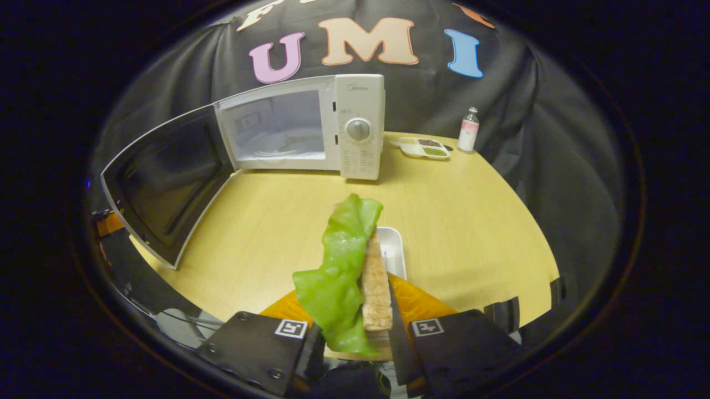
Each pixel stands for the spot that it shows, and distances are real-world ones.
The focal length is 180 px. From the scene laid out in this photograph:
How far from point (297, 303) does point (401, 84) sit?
729 mm

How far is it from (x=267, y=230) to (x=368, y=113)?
298 mm

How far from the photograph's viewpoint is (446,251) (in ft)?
0.829

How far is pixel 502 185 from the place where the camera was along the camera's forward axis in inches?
15.45

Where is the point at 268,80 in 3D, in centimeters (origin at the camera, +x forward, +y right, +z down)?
(51.0, -38.0, -60.1)

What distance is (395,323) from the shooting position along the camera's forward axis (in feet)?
0.231

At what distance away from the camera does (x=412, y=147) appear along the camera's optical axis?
526 mm

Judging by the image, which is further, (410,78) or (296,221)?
(410,78)

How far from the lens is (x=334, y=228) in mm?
117

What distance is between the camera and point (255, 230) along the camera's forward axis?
28.8cm

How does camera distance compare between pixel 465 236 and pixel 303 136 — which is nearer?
pixel 465 236

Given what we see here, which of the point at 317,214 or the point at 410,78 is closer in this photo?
the point at 317,214

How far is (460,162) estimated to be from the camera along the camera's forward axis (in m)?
0.485

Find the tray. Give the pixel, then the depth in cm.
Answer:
(392, 250), 24.2 cm

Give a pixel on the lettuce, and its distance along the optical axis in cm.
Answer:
(338,266), 9.7 cm

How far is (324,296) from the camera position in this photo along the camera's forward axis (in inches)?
3.27

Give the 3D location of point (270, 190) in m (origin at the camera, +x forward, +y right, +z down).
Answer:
(0.376, -0.202, -0.036)

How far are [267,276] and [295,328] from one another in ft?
0.663

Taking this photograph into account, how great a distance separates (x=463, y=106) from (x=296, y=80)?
63.0 centimetres
